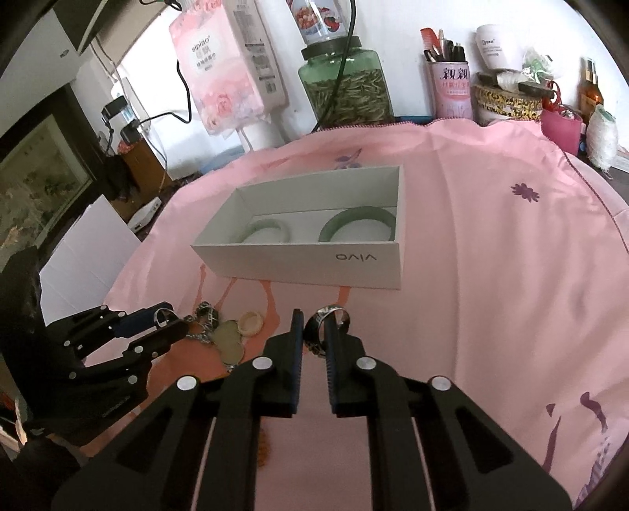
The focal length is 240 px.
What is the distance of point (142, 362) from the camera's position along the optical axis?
12.5 cm

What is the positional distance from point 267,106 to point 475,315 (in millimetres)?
362

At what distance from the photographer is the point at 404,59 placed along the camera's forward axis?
25.6 cm

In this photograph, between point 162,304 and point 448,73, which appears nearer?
point 162,304

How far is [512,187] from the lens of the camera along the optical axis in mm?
179

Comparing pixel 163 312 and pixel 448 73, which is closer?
pixel 163 312

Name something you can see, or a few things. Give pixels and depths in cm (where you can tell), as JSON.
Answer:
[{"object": "white vivo box", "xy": [314, 263], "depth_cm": 16.9}, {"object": "silver ring", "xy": [162, 314]}, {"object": "pink cloth", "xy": [491, 275], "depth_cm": 13.8}, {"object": "dark-banded ring", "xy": [313, 329]}]

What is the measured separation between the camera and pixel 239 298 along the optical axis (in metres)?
0.210

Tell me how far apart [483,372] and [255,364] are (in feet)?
0.409

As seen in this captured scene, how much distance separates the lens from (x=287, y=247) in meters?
0.165

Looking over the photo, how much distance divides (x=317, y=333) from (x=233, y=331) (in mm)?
100

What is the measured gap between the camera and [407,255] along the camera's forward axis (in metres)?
0.179

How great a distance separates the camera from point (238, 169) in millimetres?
371

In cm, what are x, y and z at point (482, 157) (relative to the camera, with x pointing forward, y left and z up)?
(22.4, -20.8, 12.2)

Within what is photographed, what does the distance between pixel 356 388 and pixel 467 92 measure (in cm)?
35.9

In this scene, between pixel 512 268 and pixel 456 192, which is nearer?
pixel 512 268

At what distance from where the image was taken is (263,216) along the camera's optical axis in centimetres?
28.1

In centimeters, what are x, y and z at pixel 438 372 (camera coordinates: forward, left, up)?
(11.5, -7.3, -6.7)
